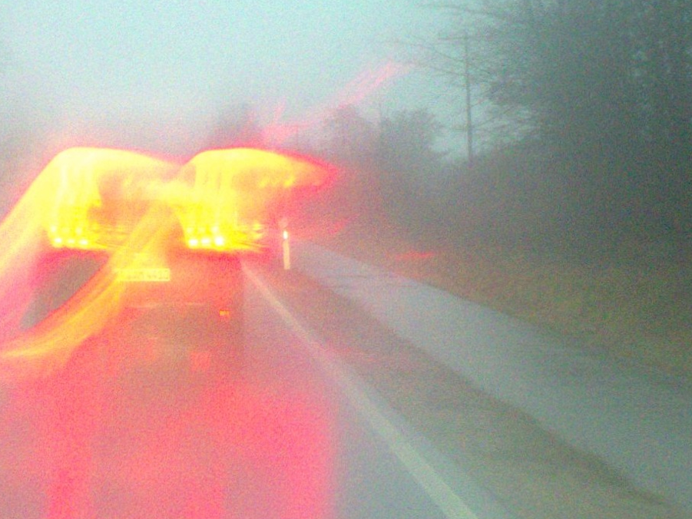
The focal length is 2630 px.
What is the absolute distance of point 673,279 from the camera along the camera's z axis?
36.5 m

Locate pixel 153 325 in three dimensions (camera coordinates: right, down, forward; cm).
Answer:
(-151, 52, 2067)

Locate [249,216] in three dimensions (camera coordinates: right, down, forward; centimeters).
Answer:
(-76, -33, 2070)

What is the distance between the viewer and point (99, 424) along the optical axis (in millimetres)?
20616

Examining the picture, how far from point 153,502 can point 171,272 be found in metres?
1.80

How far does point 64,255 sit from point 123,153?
93 cm

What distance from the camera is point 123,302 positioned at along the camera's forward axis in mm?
20611

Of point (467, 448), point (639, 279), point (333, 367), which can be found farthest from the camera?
point (639, 279)

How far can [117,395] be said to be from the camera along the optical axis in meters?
20.7

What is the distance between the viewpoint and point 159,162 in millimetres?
20585

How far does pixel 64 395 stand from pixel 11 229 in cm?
137

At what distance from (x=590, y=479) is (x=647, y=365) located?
11969 mm

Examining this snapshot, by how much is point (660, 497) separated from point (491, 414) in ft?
18.4

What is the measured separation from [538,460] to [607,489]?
71.6 inches

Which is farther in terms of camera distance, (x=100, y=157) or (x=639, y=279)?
(x=639, y=279)

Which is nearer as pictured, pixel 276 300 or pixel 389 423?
pixel 389 423

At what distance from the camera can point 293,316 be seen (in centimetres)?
2077

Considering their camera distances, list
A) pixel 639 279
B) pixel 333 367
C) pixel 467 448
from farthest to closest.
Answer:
pixel 639 279 > pixel 333 367 > pixel 467 448

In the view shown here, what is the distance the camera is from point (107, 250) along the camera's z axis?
20679mm

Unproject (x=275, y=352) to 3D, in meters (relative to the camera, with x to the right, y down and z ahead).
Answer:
(-0.56, 0.73, 20.87)

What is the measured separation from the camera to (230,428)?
20749mm

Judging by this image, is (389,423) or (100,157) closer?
(389,423)

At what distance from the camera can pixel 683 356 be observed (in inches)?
1135
